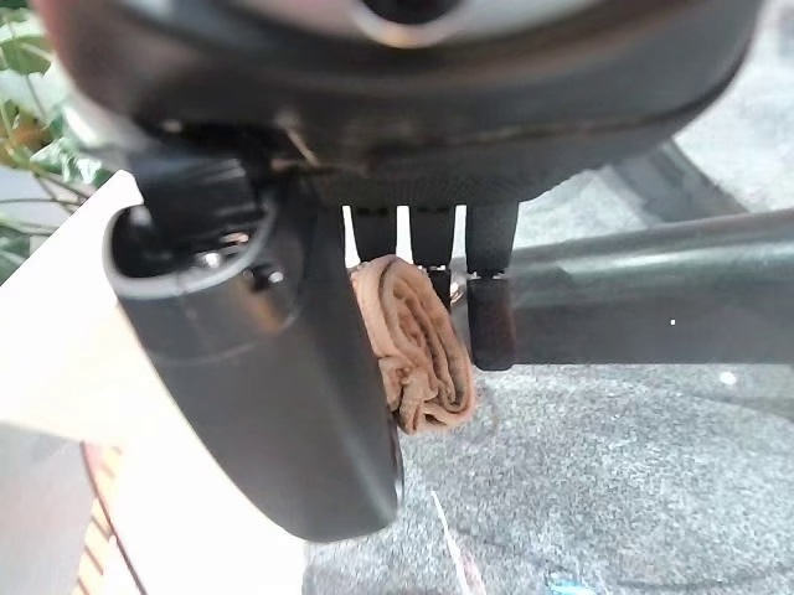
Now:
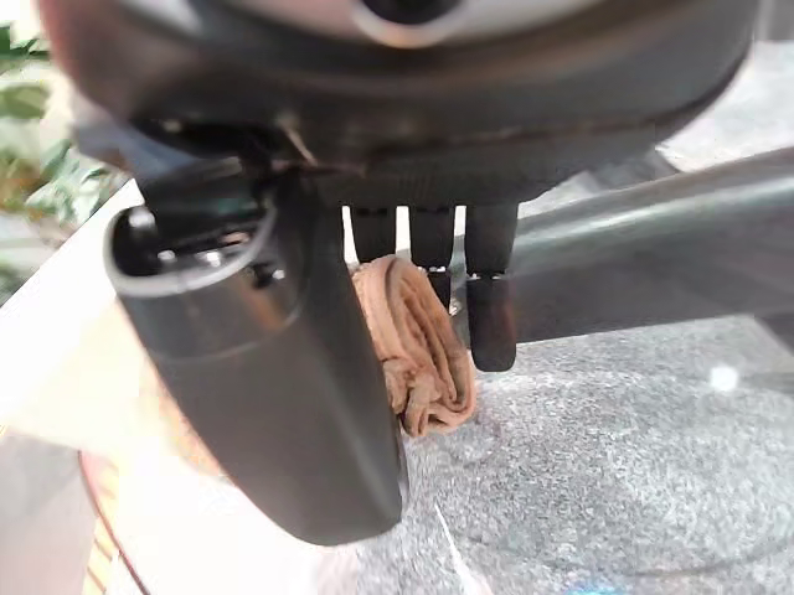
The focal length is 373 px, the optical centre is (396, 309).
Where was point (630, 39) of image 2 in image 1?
on the gripper
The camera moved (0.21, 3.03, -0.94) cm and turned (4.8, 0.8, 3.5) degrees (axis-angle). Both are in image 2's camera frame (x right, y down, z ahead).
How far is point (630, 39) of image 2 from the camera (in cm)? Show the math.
In image 1: it moves with the camera, so can't triangulate
Estimated depth ≈ 4.2 cm
